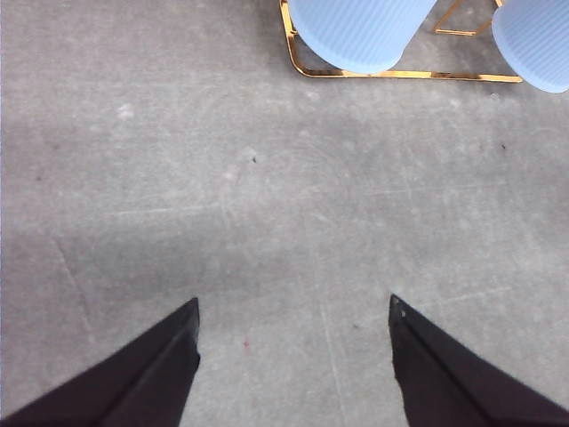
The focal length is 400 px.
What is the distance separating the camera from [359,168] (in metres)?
0.29

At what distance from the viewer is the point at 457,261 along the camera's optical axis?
11.52 inches

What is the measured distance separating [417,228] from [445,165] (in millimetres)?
62

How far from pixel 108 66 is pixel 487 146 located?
0.947 feet

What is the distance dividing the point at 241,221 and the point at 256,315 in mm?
57

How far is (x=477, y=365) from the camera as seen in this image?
0.09 metres

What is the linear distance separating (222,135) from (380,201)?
0.12 m

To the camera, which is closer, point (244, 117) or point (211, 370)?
point (211, 370)

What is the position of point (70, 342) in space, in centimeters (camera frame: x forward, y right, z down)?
(20.0, -11.1, 6.4)

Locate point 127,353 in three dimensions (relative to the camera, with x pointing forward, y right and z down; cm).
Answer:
(9.1, -3.8, 3.2)

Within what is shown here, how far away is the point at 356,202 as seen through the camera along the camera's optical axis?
0.917 feet

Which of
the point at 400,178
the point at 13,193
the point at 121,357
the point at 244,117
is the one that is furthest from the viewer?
the point at 400,178

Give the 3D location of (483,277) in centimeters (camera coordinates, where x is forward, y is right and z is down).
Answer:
(29.6, 13.6, 4.7)

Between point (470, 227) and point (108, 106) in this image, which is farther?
point (470, 227)

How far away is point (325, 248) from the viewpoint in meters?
0.26

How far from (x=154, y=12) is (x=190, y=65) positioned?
0.142ft

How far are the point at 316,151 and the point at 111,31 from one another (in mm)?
150

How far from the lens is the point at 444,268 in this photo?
0.942 feet

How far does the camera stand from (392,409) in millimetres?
245

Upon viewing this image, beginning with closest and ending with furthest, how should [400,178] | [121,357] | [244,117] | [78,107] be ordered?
[121,357] → [78,107] → [244,117] → [400,178]

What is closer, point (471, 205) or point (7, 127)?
point (7, 127)

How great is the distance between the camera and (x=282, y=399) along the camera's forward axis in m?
0.23

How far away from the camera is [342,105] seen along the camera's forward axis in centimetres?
30.0
